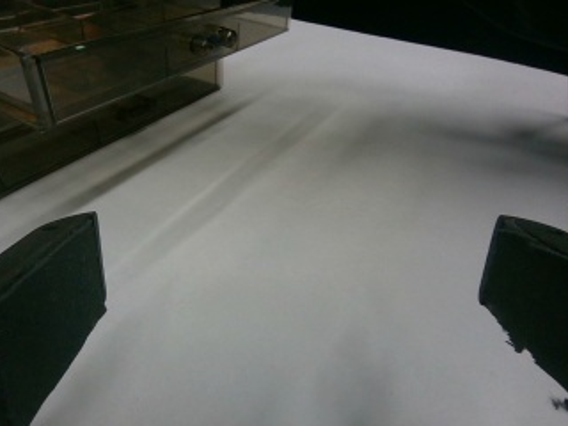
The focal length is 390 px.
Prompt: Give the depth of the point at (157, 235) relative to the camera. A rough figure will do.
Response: 21cm

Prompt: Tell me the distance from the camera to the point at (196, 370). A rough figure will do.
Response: 15cm

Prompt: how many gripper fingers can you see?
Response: Two gripper fingers are visible, one on each side.

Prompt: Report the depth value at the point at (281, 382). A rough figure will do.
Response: 15cm

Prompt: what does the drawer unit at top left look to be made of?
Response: It looks like clear, smoky-tinted plastic or acrylic.

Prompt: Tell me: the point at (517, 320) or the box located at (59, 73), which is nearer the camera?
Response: the point at (517, 320)

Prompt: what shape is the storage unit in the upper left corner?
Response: It's boxy and rectangular, with straight edges.

